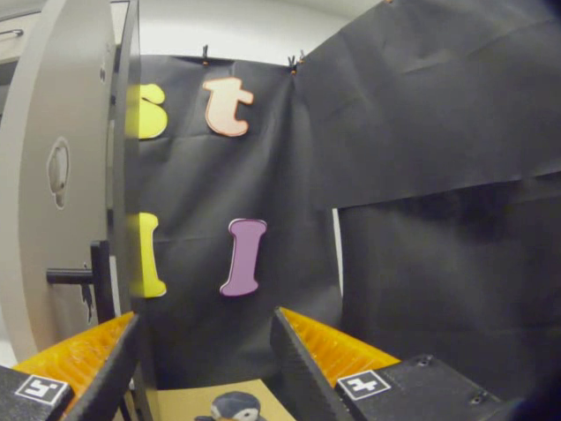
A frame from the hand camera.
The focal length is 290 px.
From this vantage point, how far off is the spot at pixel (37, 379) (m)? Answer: Maybe 0.048 m.
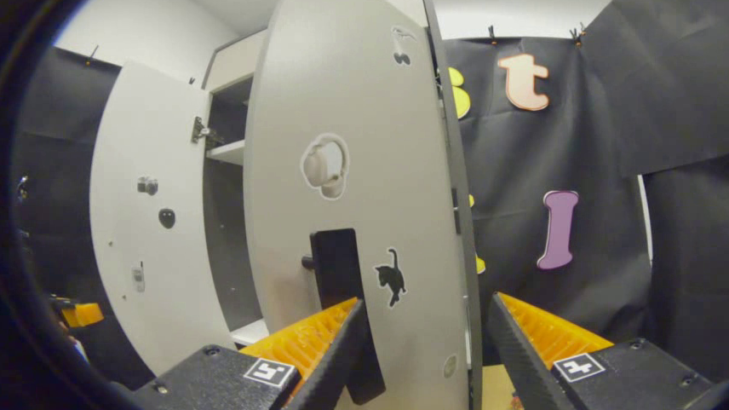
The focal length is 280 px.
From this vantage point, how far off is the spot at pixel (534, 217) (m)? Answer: Maybe 0.730 m.
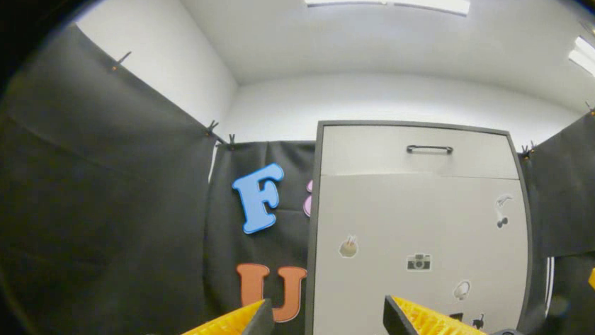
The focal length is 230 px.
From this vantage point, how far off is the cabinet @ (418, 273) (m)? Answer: Maybe 0.331 m.
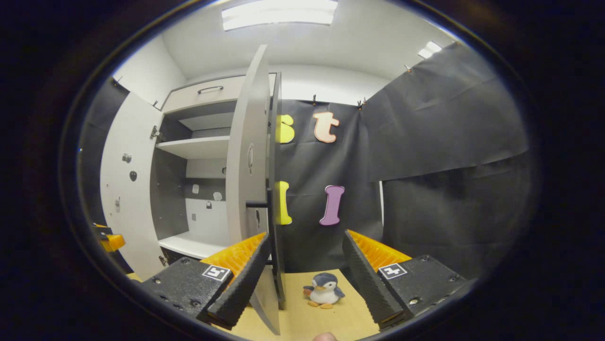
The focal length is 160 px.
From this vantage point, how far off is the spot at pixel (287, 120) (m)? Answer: Maybe 0.969 m.
